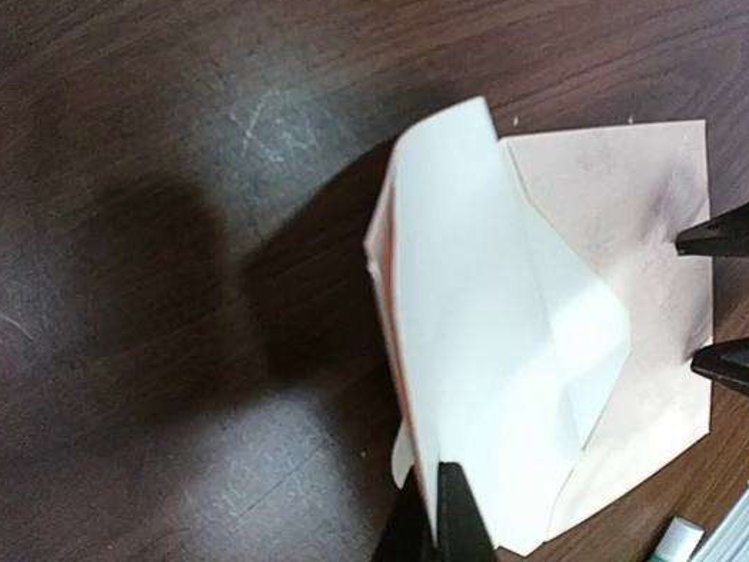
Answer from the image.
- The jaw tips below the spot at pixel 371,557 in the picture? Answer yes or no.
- No.
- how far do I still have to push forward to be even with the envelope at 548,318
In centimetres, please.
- Estimated 6.8 cm.
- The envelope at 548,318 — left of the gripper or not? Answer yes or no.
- no
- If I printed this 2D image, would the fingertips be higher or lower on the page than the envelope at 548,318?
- In the 2D image, the fingertips appear lower than the envelope at 548,318.
